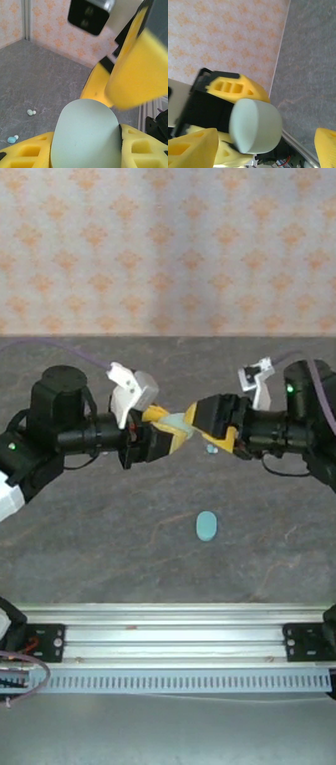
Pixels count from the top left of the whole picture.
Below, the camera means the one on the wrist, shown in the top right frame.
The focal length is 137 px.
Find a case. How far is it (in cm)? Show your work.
Location: (254, 126)
Endpoints: (252, 153), (258, 100)
Span in pixels = √((258 − 252)² + (153 − 100)²) = 53 px
Real span ≈ 3.7 cm
Depth = focal length × real span ÷ span in pixels = 137 × 3.7 ÷ 53 = 9.6 cm
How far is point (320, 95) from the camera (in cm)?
45.7
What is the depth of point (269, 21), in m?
0.766
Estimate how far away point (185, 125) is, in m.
0.137
